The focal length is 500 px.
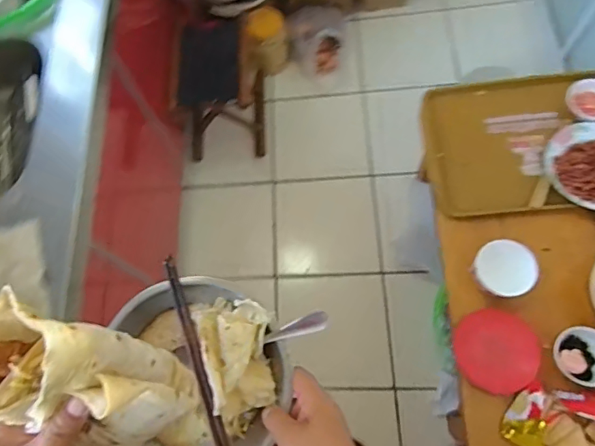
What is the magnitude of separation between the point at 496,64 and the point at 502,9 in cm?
17.3

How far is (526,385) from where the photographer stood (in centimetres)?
97.8

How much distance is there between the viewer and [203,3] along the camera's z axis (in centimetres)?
160.0

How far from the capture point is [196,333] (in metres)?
0.48

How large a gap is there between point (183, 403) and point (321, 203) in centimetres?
126.3

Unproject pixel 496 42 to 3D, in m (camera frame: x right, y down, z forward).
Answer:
(0.636, -0.592, 1.653)

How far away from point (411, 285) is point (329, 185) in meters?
0.40

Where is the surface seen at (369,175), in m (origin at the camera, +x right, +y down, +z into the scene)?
(0.221, -0.155, 1.607)

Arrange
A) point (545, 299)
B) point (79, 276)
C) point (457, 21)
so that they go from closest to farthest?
point (79, 276)
point (545, 299)
point (457, 21)

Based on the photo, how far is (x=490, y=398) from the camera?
3.247 feet

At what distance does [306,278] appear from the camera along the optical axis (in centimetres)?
153.0

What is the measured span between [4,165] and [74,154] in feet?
1.32

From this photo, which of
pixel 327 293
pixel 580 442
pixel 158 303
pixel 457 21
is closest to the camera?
pixel 158 303

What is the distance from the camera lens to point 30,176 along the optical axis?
30.70 inches

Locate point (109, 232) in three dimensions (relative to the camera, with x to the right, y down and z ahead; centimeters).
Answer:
(-57.8, 2.7, 145.8)

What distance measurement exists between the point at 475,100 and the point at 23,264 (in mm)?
1041

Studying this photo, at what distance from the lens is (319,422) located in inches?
17.13

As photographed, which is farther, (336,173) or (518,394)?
(336,173)

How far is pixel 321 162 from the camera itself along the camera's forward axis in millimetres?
1648

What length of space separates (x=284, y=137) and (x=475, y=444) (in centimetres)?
105.7

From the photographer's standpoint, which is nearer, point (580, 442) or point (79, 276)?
point (79, 276)

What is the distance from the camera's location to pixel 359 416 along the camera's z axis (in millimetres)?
1403

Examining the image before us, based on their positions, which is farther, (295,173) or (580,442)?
(295,173)
